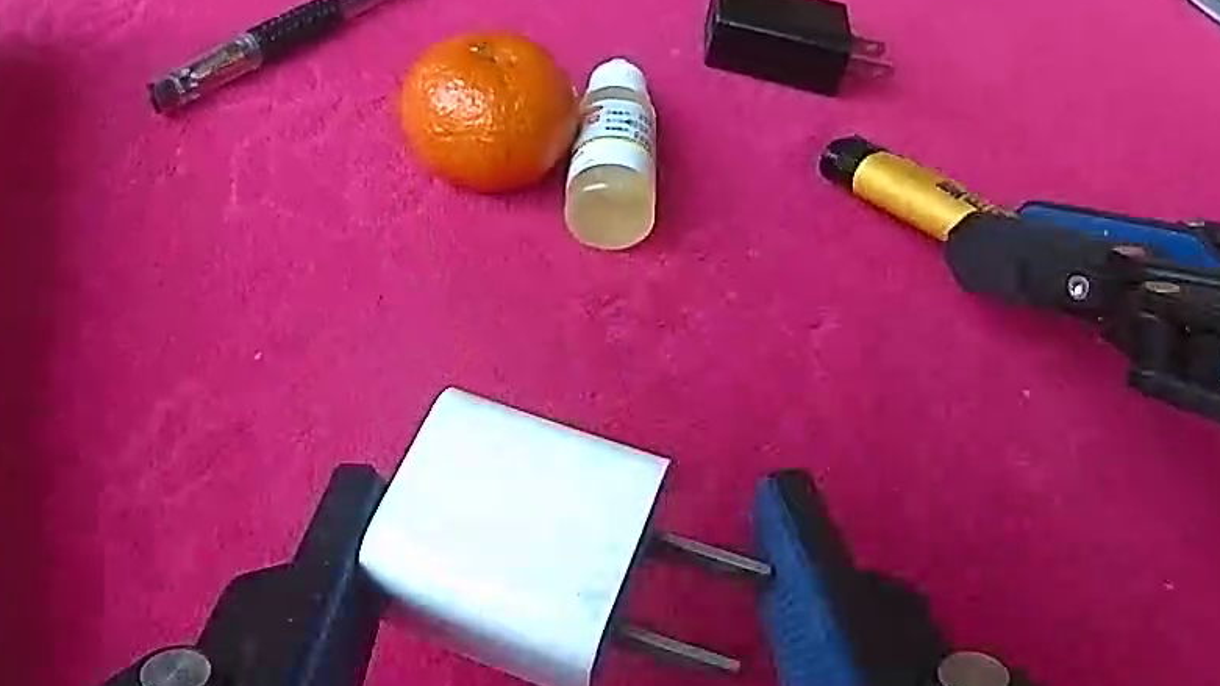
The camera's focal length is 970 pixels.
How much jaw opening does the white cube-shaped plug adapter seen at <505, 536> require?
I'd estimate 2.7 centimeters.

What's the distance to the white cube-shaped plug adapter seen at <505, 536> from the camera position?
Roughly 9.6 centimeters from the viewpoint.

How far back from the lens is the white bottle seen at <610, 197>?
It's about 21.3 centimeters away.

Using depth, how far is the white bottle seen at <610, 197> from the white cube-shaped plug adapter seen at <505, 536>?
Roughly 12.5 centimeters in a straight line.

